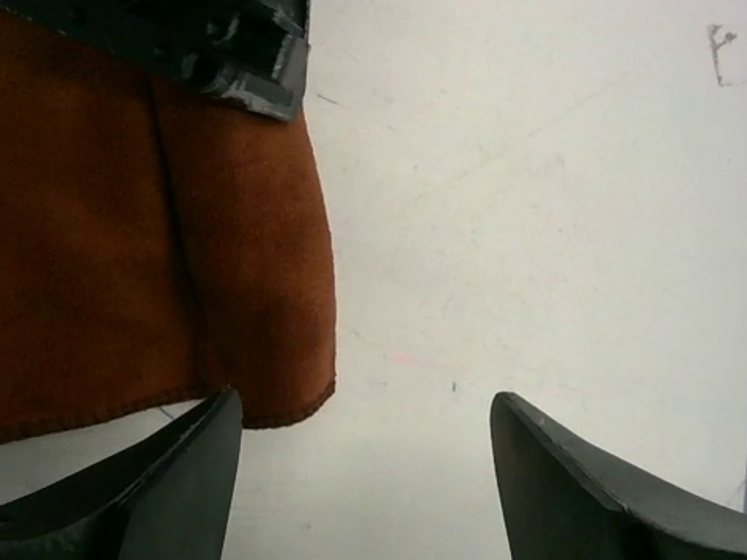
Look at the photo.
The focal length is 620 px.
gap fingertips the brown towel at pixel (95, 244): 10.6 centimetres.
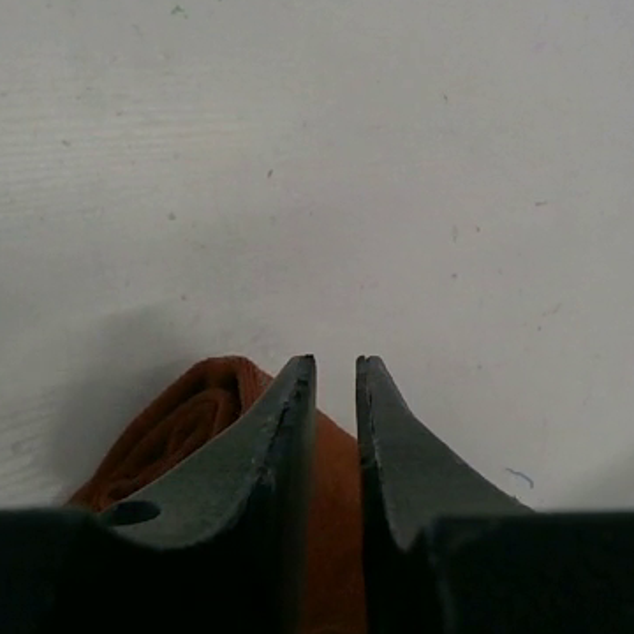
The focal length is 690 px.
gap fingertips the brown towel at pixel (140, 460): 12.0 centimetres.
